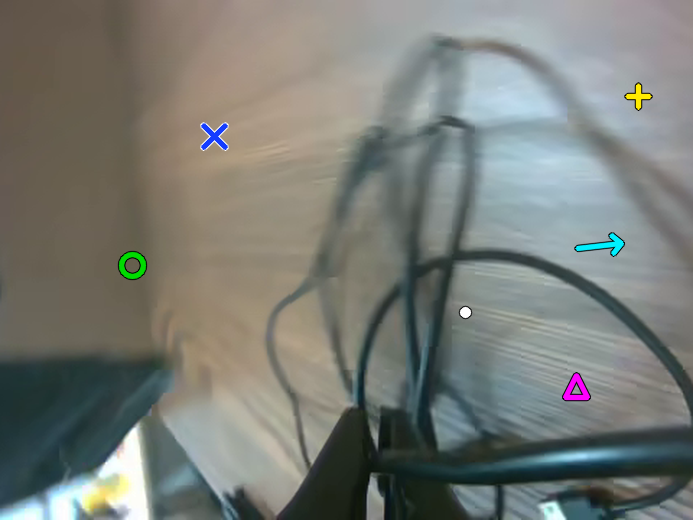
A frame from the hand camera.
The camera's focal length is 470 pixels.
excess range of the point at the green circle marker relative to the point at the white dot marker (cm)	60
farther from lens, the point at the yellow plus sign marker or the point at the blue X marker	point at the blue X marker
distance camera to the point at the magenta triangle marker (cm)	17
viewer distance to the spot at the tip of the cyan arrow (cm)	15
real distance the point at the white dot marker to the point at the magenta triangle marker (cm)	6
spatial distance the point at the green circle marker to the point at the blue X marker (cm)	44
